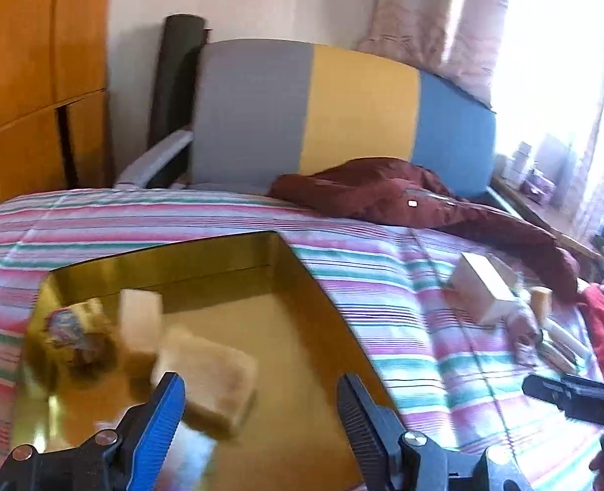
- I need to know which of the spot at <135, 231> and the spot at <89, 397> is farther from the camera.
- The spot at <135, 231>
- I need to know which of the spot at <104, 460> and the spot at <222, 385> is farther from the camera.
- The spot at <222, 385>
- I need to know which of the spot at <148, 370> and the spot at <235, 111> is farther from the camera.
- The spot at <235, 111>
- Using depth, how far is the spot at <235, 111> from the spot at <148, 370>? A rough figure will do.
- 925 millimeters
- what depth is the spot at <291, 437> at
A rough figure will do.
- 205 millimeters
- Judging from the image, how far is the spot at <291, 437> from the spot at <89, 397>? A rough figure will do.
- 178 millimeters
